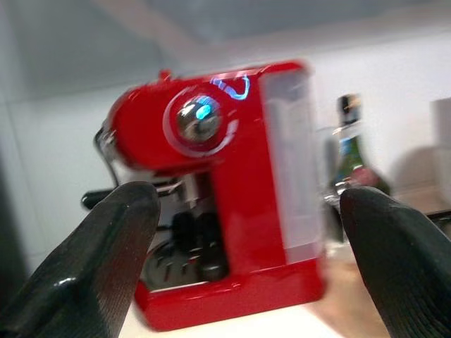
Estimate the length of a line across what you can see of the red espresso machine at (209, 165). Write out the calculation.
Real span: about 27.6 cm
Opposite edges: (201, 76), (224, 318)
Apparent span = sqrt((224 - 201)^2 + (318 - 76)^2) = 243 px
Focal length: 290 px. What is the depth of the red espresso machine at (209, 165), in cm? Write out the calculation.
Depth = focal length * real span / apparent span = 290 * 27.6 / 243 = 32.9 cm
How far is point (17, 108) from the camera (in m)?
0.506
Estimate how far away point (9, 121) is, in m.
0.508
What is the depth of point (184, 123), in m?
0.289
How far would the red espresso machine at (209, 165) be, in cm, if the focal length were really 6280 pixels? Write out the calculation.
Depth = focal length * real span / apparent span = 6280 * 27.6 / 243 = 713.3 cm
